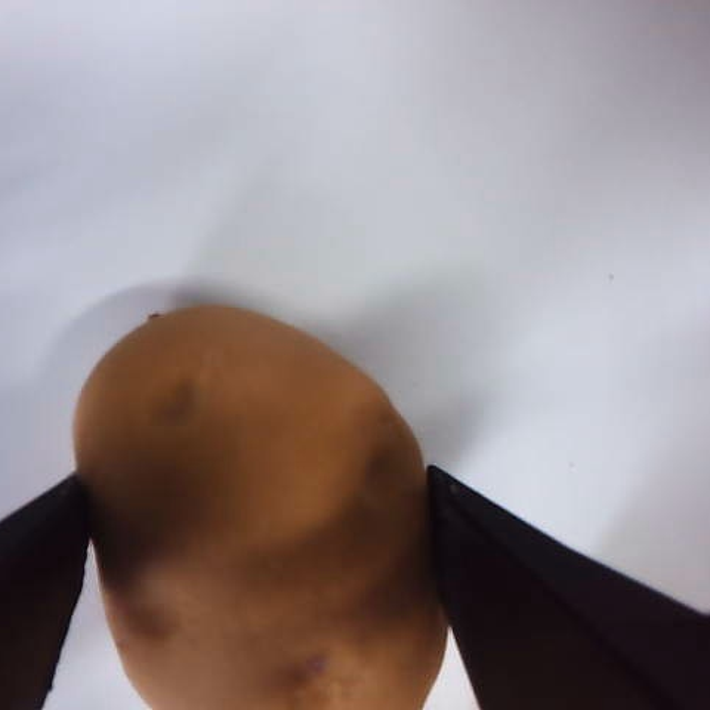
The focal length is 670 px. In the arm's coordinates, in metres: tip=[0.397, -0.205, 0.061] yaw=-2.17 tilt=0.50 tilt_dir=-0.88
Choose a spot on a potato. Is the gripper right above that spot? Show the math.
Potato: at (252, 469)
Going straight down, the gripper lands at: (257, 491)
Gap right in the image ≈ -0.004 m
Gap up in the image ≈ 0.006 m
Image right, in the arm's axes = (cos(yaw), sin(yaw)) = (cos(-2.17), sin(-2.17)) = (-0.564, -0.826)
Image up, in the arm's axes = (-sin(yaw), cos(yaw)) = (0.826, -0.564)
Move = gap right × image right + gap up × image up = -0.004 × (-0.564, -0.826) + 0.006 × (0.826, -0.564) = (0.007, 0.000) m
Target = tip + move = (0.397, -0.205) + (0.007, 0.000) = (0.404, -0.205) m
Distance to move = √(0.007² + 0.000²) = 0.007 m
Lined up (within 0.02 m)? 0.007 < 0.02, so yes
